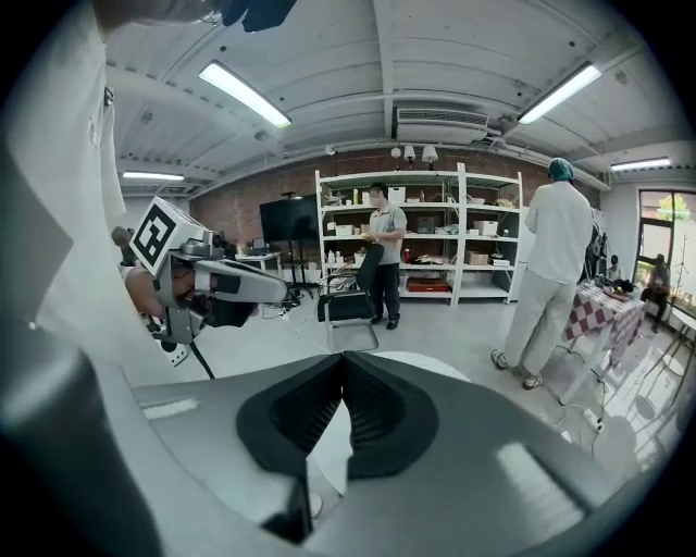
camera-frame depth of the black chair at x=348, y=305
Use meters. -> Looks like 1.598 m.
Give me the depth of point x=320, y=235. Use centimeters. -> Approximately 284.7 cm.
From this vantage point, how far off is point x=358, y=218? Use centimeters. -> Estimated at 314.6 cm.
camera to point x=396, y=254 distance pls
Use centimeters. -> Approximately 194.8 cm.
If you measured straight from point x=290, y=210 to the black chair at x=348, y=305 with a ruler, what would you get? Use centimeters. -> Straight line: 236.3 cm.
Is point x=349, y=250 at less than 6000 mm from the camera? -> Yes.
